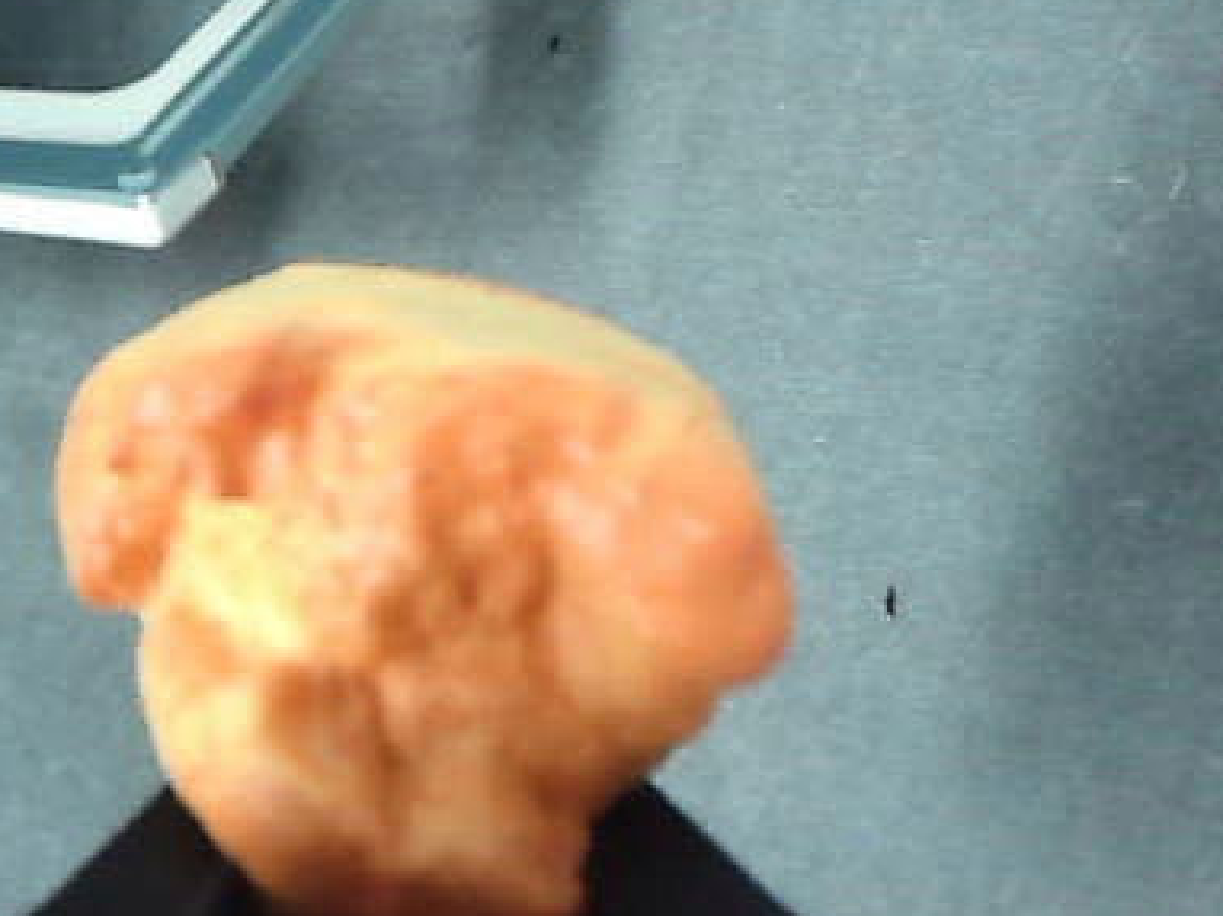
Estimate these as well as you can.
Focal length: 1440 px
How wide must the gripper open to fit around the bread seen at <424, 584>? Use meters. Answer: 0.043 meters
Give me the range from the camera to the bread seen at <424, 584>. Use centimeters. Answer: 8.4 centimeters
